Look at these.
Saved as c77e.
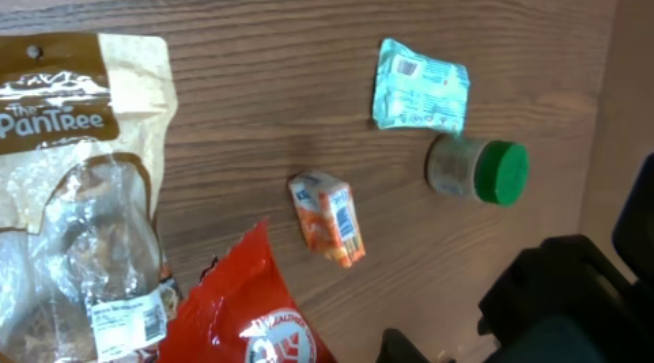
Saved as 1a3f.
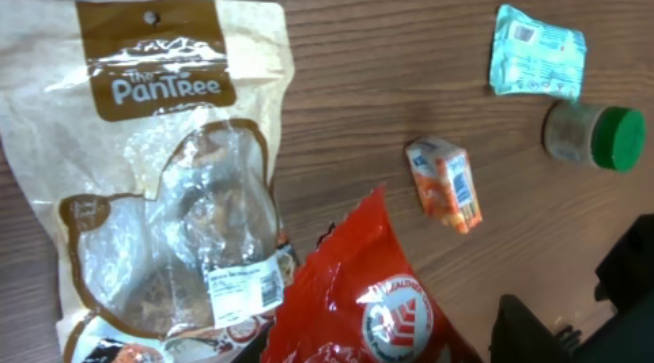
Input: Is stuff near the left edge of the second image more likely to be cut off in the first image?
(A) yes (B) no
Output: (A) yes
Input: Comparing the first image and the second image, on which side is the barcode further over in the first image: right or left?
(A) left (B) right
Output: (A) left
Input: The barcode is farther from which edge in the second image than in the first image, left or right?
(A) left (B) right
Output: (A) left
